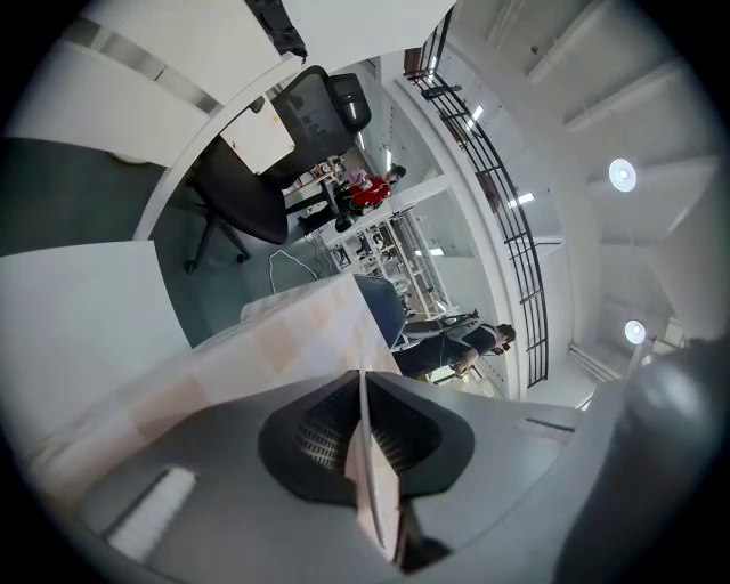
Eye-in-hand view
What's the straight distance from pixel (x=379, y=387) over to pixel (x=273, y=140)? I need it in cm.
102.3 cm.
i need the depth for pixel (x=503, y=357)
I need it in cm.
291.2 cm.
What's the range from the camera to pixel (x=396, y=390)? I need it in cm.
7.9 cm.
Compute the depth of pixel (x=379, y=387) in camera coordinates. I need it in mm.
88 mm.
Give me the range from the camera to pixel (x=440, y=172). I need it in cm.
237.3 cm.
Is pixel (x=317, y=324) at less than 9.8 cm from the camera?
No.
